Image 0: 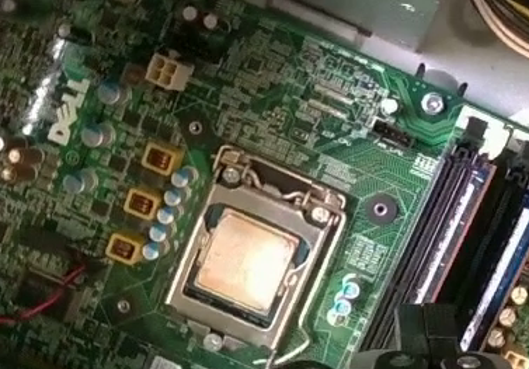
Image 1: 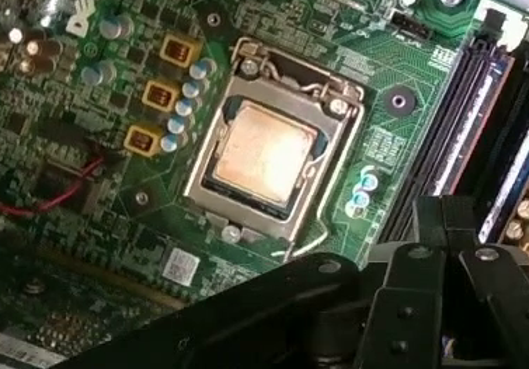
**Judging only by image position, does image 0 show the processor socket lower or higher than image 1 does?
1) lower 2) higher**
1) lower

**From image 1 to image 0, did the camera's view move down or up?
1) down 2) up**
2) up

